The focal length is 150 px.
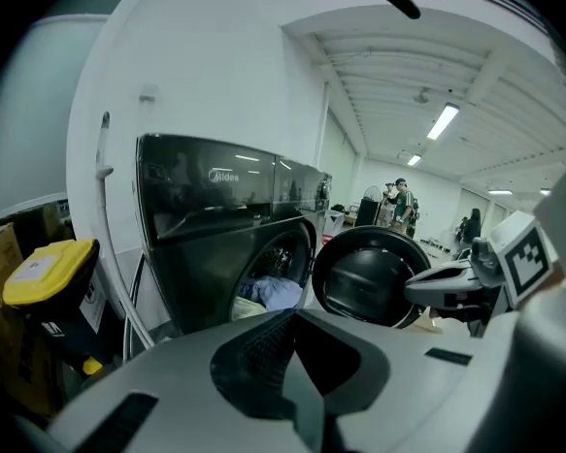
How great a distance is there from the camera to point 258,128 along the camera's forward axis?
1.05 m

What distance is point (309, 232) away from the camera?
1.595 ft

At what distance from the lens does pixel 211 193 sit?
0.595ft

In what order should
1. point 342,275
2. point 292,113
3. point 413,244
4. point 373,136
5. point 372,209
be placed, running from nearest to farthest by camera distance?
point 413,244
point 342,275
point 292,113
point 372,209
point 373,136

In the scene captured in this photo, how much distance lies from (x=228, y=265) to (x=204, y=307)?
0.09 metres

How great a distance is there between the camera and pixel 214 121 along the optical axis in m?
0.76

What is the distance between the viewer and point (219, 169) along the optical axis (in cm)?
18.1

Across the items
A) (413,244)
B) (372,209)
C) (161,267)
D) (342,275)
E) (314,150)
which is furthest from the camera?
(372,209)

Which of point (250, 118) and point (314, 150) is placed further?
point (314, 150)

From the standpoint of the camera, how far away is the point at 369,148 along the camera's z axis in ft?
15.02

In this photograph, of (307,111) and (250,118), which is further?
(307,111)

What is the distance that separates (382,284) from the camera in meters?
0.41

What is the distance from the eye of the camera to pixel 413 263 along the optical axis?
362mm

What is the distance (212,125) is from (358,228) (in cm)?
98.0

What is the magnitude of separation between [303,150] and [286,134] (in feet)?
1.29

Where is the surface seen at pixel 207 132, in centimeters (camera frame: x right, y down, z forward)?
(-45.6, -56.9, 75.6)

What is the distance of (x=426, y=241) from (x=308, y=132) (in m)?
5.89

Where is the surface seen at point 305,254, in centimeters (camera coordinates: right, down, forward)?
(8.9, 11.3, 57.7)

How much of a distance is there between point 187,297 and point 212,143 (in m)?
0.22

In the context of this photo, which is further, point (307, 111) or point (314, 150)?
point (314, 150)

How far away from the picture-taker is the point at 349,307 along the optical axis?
0.48 metres

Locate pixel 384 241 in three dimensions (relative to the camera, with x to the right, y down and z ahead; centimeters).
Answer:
(33.1, 4.4, 41.4)

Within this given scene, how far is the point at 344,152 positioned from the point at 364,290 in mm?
4021
